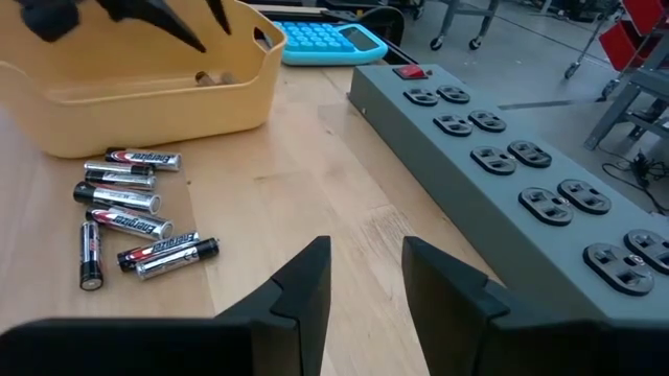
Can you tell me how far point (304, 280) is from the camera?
0.240 feet

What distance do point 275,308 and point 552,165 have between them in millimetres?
266

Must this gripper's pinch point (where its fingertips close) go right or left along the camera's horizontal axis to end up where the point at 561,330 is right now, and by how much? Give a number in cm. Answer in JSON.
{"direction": "right", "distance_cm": 1.7}

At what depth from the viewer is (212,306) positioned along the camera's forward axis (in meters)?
0.177

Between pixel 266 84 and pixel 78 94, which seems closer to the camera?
pixel 266 84

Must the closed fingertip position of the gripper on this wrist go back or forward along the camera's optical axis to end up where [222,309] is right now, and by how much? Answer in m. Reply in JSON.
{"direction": "forward", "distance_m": 0.067}

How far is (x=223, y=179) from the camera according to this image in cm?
25.3

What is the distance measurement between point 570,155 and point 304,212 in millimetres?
2263

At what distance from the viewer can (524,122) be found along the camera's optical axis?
7.318 ft

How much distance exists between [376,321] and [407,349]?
2.1 centimetres

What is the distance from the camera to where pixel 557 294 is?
18.1 cm

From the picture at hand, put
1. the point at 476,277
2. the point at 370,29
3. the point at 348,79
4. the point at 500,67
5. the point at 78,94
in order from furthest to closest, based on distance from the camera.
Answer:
the point at 500,67 → the point at 370,29 → the point at 348,79 → the point at 78,94 → the point at 476,277

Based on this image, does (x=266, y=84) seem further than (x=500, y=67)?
No

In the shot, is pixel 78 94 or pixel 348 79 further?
pixel 348 79

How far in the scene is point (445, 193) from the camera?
0.836 feet

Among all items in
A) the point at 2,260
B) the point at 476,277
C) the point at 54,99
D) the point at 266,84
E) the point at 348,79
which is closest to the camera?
the point at 476,277

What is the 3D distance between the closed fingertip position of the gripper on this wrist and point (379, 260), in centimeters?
11.2

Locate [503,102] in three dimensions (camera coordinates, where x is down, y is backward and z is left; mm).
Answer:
(-628, -2429, -1202)

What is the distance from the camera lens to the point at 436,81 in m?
0.348

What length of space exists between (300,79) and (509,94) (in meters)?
2.620

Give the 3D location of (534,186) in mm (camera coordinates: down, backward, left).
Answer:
(-3, -234, -138)

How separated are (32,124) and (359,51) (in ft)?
1.144

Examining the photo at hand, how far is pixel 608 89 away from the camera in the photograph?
8.927ft

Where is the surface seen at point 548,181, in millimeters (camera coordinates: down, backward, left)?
(-6, -240, -151)

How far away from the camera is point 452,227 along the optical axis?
250mm

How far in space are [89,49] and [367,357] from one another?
13.67 inches

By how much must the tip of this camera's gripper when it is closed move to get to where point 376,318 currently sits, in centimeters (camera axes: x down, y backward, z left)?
(5.2, -7.7, -1.2)
